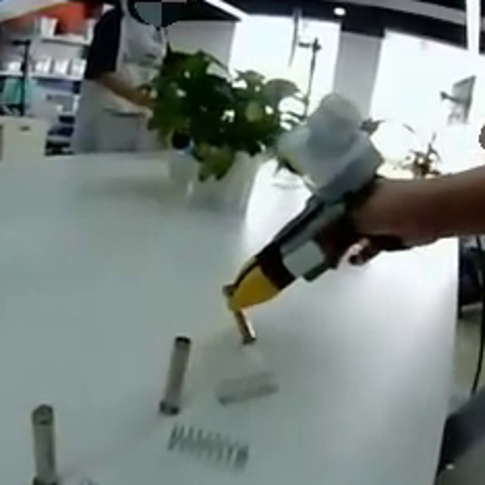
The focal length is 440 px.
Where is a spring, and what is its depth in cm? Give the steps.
Pixel: (216, 448)
Endpoints: (171, 435), (246, 457)
Apparent size = sqrt((246 - 171)^2 + (457 - 435)^2) = 78 px
Physical size ≈ 5.3 cm
Depth = focal length * physical size / apparent size = 440 * 5.3 / 78 = 29.9 cm
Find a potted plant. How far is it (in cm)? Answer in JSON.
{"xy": [216, 117], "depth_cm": 80.6}
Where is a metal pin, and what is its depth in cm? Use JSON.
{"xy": [170, 403], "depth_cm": 30.6}
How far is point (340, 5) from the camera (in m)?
4.314
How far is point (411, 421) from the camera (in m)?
0.327
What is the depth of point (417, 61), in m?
4.038
